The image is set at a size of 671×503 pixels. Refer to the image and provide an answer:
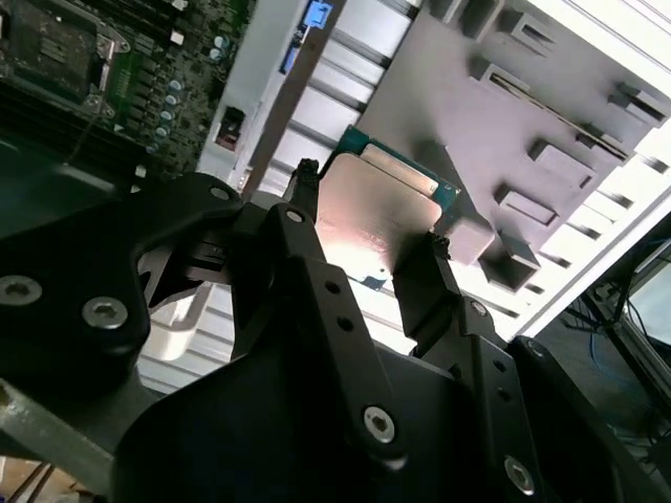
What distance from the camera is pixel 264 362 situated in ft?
0.24

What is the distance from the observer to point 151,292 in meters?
0.09

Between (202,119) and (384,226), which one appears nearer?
(384,226)

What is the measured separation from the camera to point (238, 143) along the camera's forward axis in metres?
0.19

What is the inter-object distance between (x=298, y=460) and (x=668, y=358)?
203.9 cm

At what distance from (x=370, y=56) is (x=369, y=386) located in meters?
0.31

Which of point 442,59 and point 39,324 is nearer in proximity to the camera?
point 39,324

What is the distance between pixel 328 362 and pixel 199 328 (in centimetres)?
45.9

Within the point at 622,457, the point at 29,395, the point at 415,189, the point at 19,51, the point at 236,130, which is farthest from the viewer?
the point at 19,51

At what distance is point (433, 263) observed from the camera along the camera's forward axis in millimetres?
139

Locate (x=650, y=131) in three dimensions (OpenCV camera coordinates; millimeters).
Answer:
(269, -100, 349)

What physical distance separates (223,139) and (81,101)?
215 mm

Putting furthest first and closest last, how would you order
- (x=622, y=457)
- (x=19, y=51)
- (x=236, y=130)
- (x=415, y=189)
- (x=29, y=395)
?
1. (x=19, y=51)
2. (x=236, y=130)
3. (x=415, y=189)
4. (x=622, y=457)
5. (x=29, y=395)

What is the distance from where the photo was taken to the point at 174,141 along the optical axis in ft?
1.14

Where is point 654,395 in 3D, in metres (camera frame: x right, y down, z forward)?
(0.756, 0.344, 0.968)

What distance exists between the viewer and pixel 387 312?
0.47 meters

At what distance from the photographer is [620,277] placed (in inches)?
54.00

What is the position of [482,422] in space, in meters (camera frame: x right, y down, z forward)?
(0.027, 0.031, 0.074)

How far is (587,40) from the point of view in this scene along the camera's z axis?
30.9 centimetres

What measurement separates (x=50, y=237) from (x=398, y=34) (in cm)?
31.0

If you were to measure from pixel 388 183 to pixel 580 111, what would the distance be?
28.5 centimetres

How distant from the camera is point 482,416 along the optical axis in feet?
0.25

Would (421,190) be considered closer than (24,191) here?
Yes
